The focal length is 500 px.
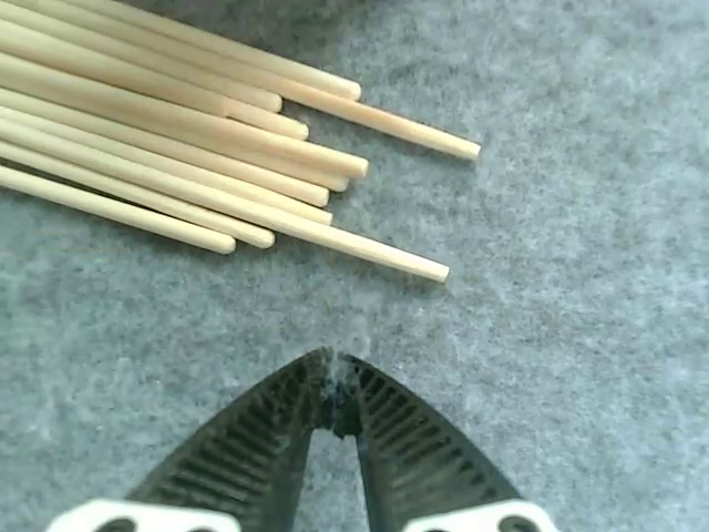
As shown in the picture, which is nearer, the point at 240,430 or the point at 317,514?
the point at 240,430

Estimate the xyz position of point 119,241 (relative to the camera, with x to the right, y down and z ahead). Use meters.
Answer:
(-0.073, -0.007, 0.147)

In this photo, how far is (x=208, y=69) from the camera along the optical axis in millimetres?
149

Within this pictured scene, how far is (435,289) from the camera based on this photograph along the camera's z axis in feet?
0.46

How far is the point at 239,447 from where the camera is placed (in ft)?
0.30

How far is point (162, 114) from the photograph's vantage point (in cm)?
14.7

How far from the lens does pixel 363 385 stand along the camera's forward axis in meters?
0.11

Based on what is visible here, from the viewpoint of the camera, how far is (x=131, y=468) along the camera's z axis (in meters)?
0.14

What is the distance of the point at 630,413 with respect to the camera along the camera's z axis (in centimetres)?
13.2

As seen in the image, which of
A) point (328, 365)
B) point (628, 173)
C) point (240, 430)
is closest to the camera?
point (240, 430)

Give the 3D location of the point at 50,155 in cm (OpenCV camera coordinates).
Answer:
(-9.4, -3.3, 14.9)

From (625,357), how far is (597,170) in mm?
53

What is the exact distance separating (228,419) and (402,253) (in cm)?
6.4

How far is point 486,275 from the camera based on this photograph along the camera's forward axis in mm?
139

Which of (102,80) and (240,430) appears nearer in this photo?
(240,430)

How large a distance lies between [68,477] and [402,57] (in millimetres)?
152

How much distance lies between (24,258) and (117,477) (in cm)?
6.9

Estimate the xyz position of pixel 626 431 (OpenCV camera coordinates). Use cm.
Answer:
(6.8, 4.3, 13.1)

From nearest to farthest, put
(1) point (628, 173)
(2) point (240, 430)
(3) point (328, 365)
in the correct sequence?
(2) point (240, 430), (3) point (328, 365), (1) point (628, 173)

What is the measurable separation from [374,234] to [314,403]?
54 millimetres

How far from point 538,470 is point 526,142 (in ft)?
0.30

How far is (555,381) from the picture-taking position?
134 millimetres

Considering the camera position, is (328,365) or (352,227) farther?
(352,227)
